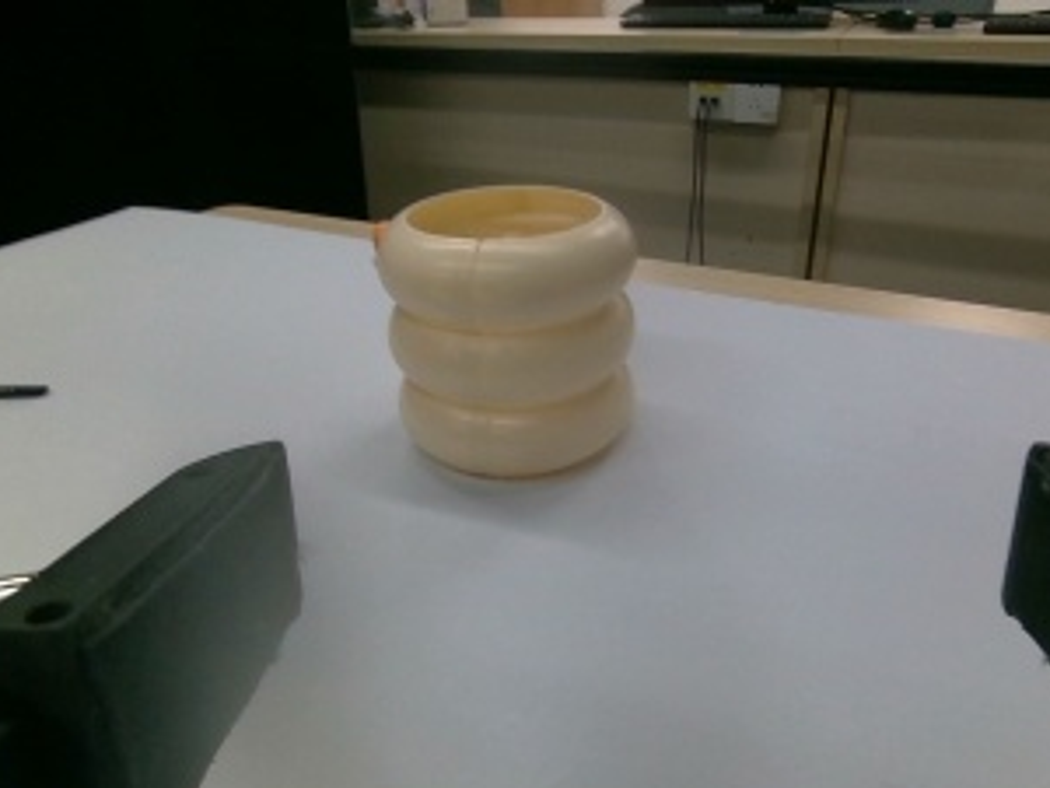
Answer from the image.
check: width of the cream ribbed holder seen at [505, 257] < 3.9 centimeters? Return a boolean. false
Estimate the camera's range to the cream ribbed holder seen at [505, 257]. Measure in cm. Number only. 26.5
